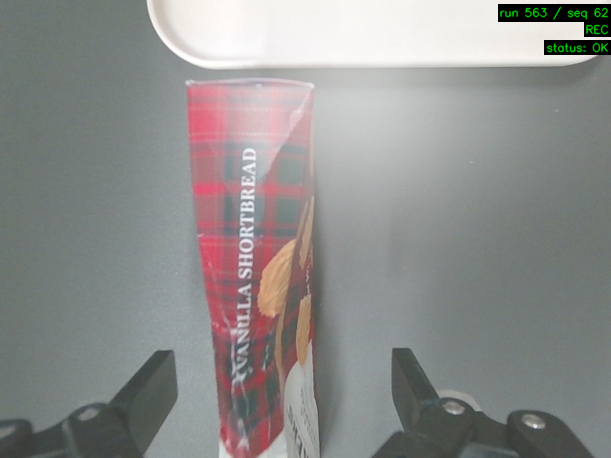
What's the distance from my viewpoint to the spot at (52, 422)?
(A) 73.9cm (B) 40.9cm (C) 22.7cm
(C)

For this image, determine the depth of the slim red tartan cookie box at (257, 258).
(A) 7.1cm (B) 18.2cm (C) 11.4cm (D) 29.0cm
(C)

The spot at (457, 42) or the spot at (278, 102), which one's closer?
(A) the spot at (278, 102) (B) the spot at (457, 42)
(A)

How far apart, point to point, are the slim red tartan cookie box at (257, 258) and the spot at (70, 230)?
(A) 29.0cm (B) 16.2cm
(B)

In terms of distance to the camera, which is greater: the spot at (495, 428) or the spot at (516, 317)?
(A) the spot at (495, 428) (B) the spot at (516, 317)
(B)

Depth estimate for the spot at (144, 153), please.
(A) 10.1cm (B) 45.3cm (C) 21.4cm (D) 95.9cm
(C)

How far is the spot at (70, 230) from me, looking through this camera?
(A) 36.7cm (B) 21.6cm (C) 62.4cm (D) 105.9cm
(B)

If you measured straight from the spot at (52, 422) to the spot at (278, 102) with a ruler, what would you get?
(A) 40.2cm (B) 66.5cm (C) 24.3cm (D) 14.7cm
(C)

